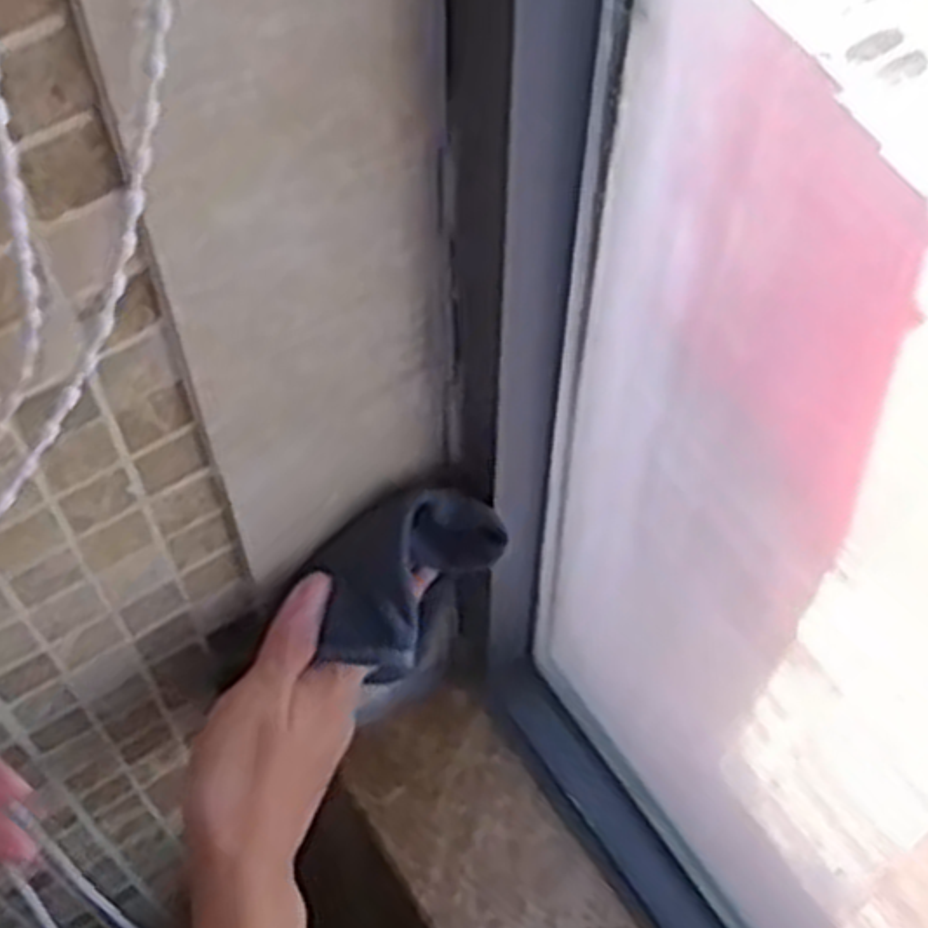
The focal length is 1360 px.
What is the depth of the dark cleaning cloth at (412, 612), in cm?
55.1
